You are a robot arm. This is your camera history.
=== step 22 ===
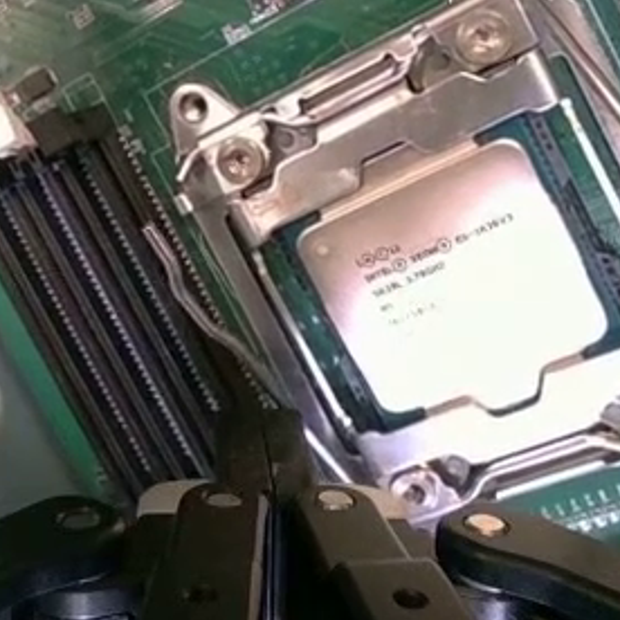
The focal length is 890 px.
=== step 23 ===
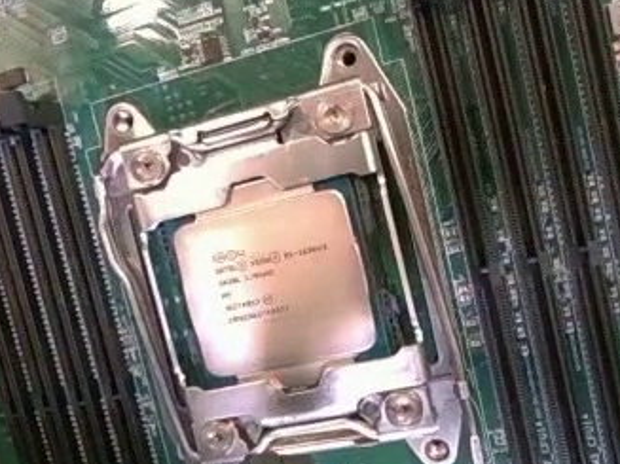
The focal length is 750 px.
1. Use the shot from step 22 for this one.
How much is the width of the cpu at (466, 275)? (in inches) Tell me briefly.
About 1.7 inches.
